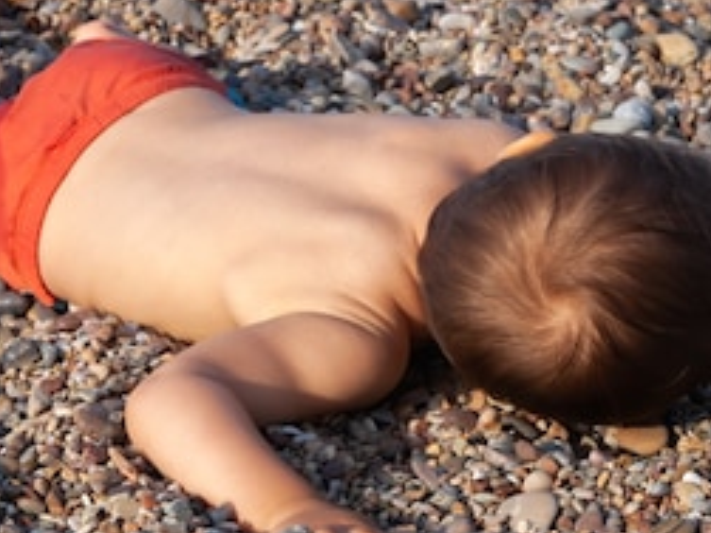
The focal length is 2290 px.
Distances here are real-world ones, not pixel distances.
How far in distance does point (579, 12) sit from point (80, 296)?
1589 millimetres

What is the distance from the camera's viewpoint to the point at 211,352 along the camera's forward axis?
3.91 meters

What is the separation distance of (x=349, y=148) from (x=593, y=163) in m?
0.66

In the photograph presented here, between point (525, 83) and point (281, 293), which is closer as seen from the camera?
point (281, 293)

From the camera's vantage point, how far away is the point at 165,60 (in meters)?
4.69

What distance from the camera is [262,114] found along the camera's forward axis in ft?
14.9

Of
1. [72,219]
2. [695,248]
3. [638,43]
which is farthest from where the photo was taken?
[638,43]

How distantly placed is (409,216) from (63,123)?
33.0 inches

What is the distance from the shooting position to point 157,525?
364cm

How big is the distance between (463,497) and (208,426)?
446 millimetres

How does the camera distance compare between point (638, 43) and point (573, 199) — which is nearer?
point (573, 199)

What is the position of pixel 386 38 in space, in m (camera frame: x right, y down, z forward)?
(0.07, -0.54, 5.39)

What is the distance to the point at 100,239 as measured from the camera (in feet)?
14.2

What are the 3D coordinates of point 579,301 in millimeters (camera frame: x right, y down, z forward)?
(353, 56, 3616)

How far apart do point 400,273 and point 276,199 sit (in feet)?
1.00

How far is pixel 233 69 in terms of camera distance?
5283mm

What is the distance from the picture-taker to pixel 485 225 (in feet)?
12.2

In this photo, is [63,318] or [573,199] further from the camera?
[63,318]

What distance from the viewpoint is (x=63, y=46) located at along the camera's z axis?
5.48 metres

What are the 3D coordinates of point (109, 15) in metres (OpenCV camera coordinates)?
(-0.60, -0.61, 5.57)

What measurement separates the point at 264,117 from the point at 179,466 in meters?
0.95

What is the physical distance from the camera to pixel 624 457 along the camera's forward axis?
3935mm

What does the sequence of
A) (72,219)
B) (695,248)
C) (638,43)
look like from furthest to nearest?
(638,43) > (72,219) > (695,248)
